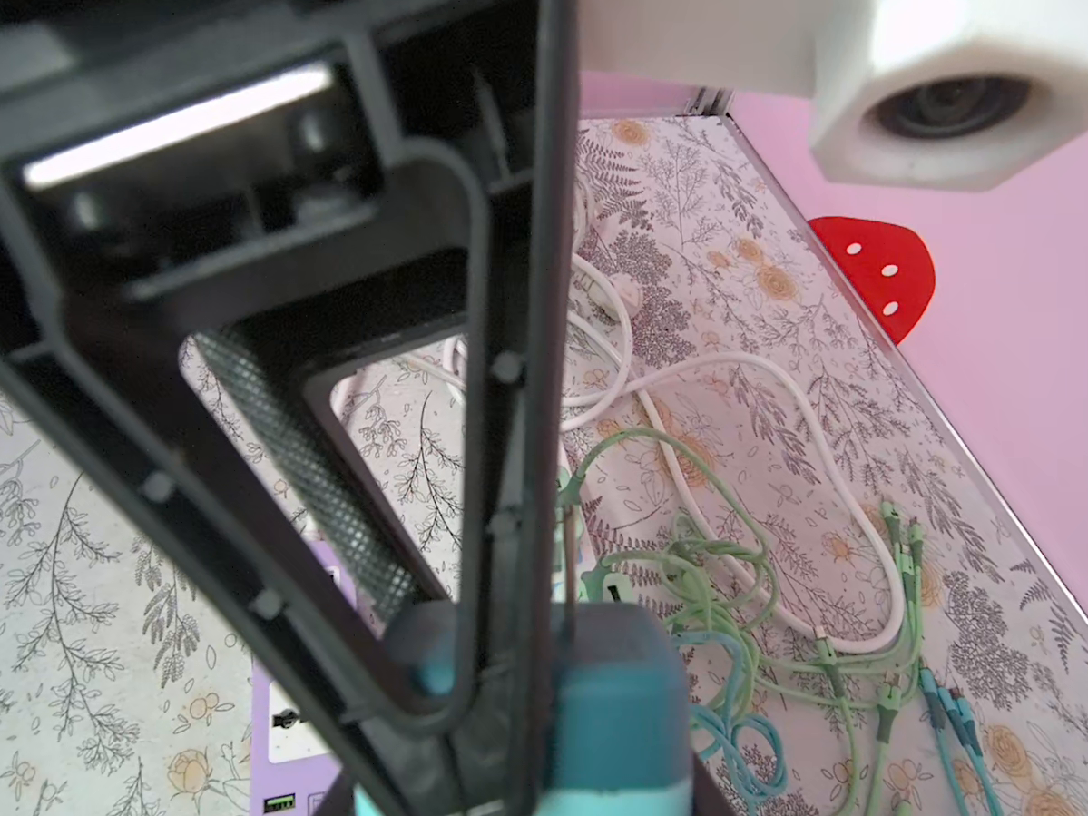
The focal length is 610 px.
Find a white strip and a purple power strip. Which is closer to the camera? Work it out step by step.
White strip: pixel (296, 83), depth ≈ 4.6 cm
Purple power strip: pixel (296, 772), depth ≈ 27.3 cm
Compare the depths: 4.6 < 27.3
Closer: white strip
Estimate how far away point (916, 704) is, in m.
0.381
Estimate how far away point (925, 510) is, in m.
0.461
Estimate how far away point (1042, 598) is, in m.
0.441
